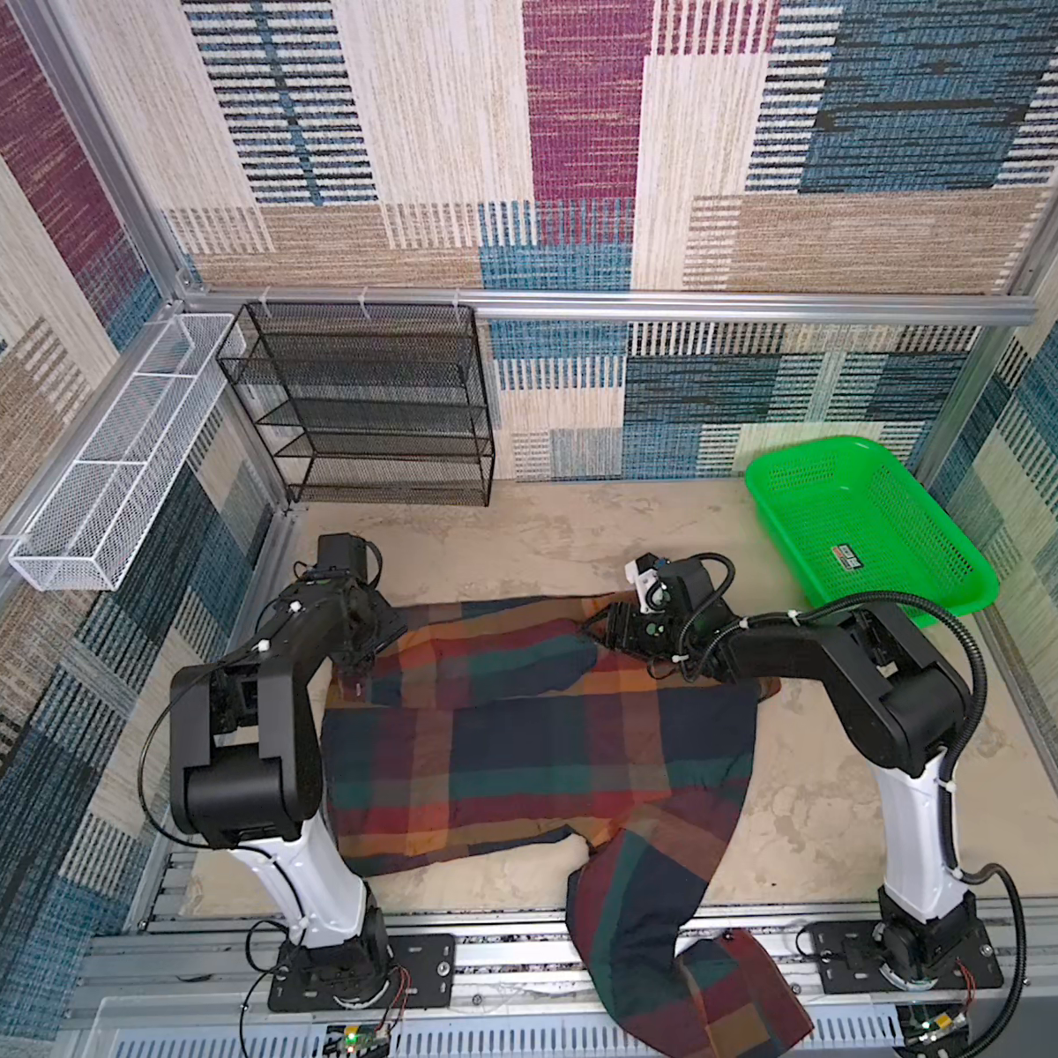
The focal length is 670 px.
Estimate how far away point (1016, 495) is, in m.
1.02
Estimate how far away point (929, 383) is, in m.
1.13
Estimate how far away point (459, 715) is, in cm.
94.5
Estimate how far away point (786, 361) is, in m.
1.10
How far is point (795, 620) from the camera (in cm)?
66.9
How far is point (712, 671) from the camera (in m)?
0.79
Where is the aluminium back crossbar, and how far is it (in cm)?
(1018, 306), 96.3 cm
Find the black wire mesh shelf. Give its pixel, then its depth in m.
(351, 402), 1.128 m
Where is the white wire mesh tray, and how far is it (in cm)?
(100, 515), 73.1 cm
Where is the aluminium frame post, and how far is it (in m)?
(1018, 296), 0.963 m
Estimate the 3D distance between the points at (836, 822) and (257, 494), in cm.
106.8
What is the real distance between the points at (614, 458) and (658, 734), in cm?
53.2
